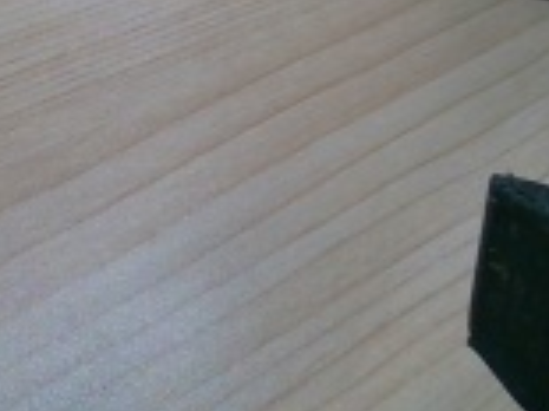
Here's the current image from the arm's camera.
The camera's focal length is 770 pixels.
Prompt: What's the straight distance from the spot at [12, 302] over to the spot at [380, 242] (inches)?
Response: It comes to 3.2 in.

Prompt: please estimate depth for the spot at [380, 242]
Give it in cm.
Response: Around 17.7 cm.

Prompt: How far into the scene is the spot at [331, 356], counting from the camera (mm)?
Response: 161 mm from the camera.

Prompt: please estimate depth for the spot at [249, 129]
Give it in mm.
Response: The spot at [249, 129] sits about 183 mm away.

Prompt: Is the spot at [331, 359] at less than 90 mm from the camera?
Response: No

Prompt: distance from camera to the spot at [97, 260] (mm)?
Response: 156 mm, roughly.

